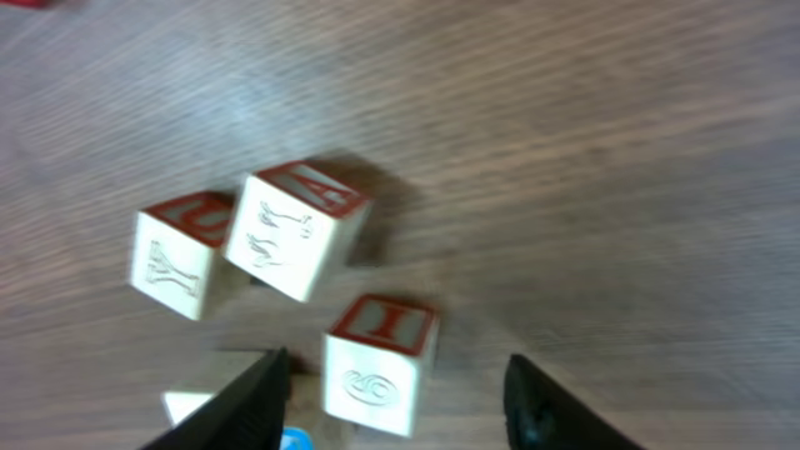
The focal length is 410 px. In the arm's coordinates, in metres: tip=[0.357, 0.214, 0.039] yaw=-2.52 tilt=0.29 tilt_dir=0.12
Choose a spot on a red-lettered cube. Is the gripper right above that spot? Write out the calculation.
Red-lettered cube: pixel (181, 273)
Spot straight below the gripper: (432, 284)
Error right in the picture ~ -0.077 m
Error up in the picture ~ 0.007 m
Picture right, in the arm's axes = (cos(yaw), sin(yaw)) = (cos(-2.52), sin(-2.52)) = (-0.813, -0.582)
Picture up, in the arm's axes = (-sin(yaw), cos(yaw)) = (0.582, -0.813)
Move = error right * picture right + error up * picture up = -0.077 * (-0.813, -0.582) + 0.007 * (0.582, -0.813) = (0.067, 0.039) m
New position = tip + move = (0.357, 0.214) + (0.067, 0.039) = (0.424, 0.253) m
Length of the move = sqrt(0.067**2 + 0.039**2) = 0.078 m
Lined up (within 0.02 m)? 0.078 >= 0.02, so no
